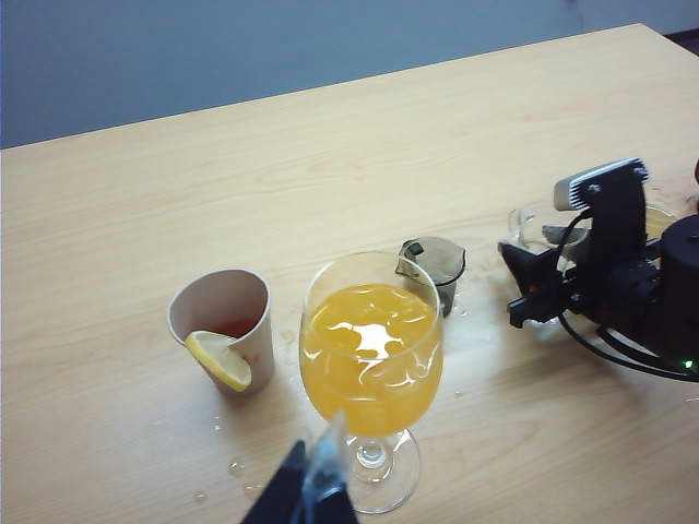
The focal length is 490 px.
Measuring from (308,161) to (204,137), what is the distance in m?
0.156

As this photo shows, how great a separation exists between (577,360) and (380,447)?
0.616 feet

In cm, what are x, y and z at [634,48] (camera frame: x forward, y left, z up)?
(80.2, -44.3, 34.6)

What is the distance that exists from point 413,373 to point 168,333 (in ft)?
1.017

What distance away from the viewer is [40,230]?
1.848 feet

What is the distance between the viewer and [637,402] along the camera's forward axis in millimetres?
405

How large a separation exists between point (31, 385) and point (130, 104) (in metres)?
1.581

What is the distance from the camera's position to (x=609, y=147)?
2.075 ft

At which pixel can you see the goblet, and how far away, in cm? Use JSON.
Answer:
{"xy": [371, 360], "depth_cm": 22.0}

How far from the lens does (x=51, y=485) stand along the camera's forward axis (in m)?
0.376

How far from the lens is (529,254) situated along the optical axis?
0.437 metres

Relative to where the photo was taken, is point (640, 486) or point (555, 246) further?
point (555, 246)

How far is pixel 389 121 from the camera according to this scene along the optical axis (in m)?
0.687

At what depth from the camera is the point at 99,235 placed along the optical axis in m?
0.555

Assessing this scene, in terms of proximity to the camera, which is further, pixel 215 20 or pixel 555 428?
pixel 215 20

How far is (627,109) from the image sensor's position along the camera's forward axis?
68.7cm

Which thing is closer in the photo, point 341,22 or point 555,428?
point 555,428

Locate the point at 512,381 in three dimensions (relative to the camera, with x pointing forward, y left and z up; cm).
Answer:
(42.1, -13.0, -10.0)
